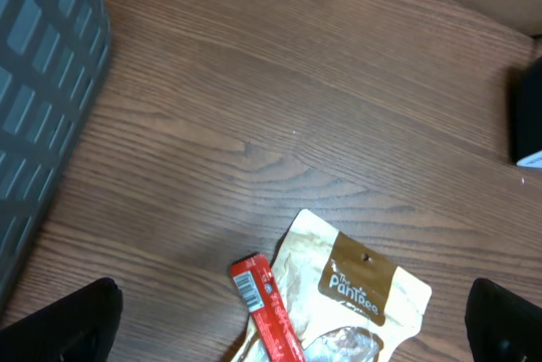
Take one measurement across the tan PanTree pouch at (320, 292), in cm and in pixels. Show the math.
Real size ≈ 13.8 cm
Endpoints: (274, 264), (401, 342)
Size in the image = √((401 - 274)² + (342 - 264)²) = 149 px
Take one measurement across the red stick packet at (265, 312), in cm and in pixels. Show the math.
Real size ≈ 2.7 cm
Endpoints: (253, 318), (283, 306)
Size in the image = √((283 - 253)² + (318 - 306)²) = 32 px
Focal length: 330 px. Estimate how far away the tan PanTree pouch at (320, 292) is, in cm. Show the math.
Depth = focal length · real size / size in the image = 330 · 13.8 / 149 = 30.6 cm
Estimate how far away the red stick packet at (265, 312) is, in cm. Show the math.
Depth = focal length · real size / size in the image = 330 · 2.7 / 32 = 27.8 cm
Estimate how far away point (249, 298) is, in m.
0.277
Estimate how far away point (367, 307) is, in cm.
28.8
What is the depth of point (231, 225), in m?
0.298
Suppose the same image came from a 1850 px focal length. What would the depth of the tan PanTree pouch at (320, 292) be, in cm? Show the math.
Depth = focal length · real size / size in the image = 1850 · 13.8 / 149 = 171.3 cm
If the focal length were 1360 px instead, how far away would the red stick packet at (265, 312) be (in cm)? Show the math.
Depth = focal length · real size / size in the image = 1360 · 2.7 / 32 = 114.8 cm
